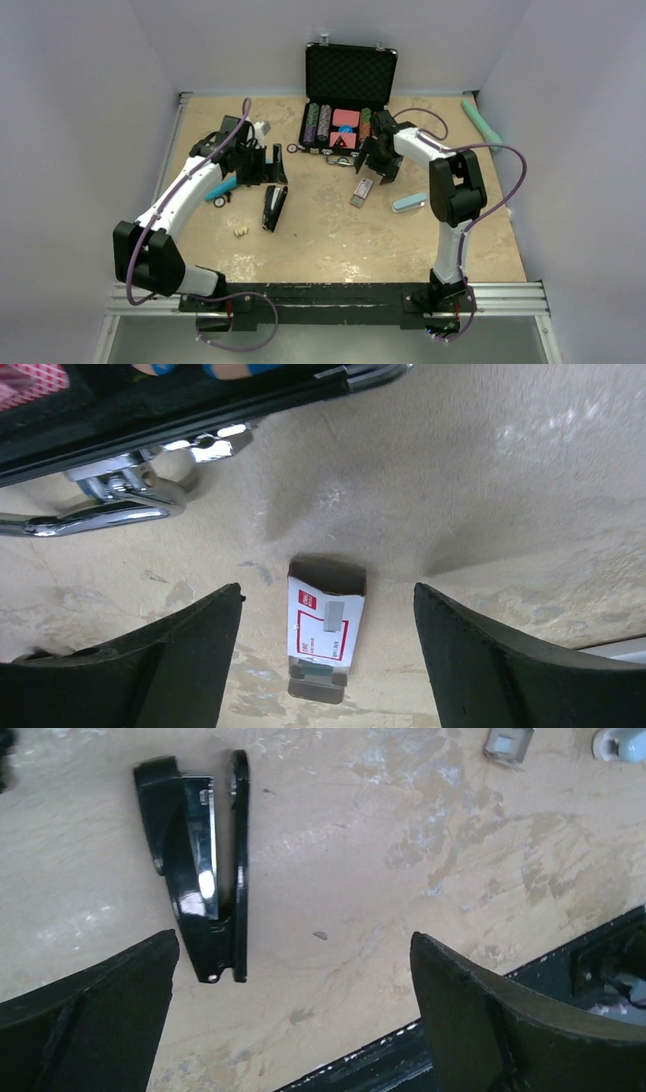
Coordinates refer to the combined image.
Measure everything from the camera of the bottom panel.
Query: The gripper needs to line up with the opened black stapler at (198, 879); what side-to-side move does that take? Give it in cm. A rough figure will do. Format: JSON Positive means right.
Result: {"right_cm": -6}
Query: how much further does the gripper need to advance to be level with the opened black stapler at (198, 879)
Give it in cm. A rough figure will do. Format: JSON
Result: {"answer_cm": 8}
